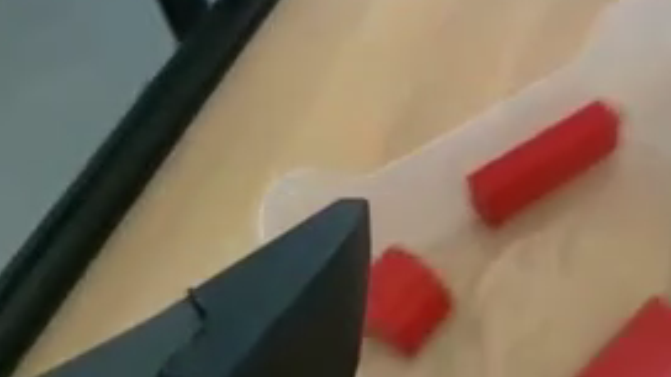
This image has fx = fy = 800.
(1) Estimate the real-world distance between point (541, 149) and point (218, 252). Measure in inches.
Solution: around 5.5 in
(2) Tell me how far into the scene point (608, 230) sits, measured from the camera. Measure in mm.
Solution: around 318 mm
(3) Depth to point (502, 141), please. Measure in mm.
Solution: around 331 mm
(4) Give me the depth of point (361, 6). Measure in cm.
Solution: around 40.9 cm
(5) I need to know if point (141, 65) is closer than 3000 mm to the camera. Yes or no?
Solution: yes
